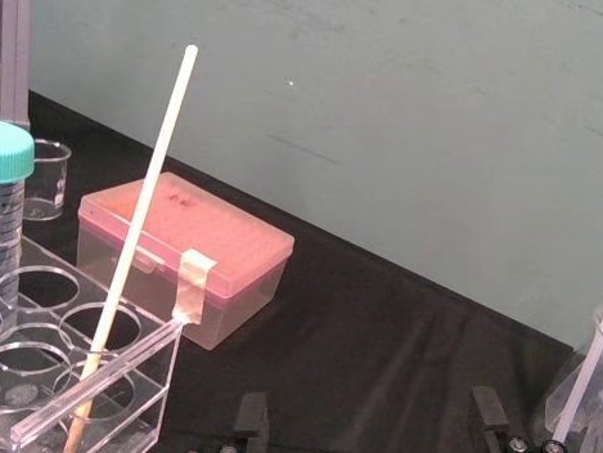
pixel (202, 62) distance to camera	81 centimetres
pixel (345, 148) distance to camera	76 centimetres
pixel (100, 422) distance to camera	21 centimetres
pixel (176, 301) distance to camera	31 centimetres
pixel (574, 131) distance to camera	63 centimetres
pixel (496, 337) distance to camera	42 centimetres
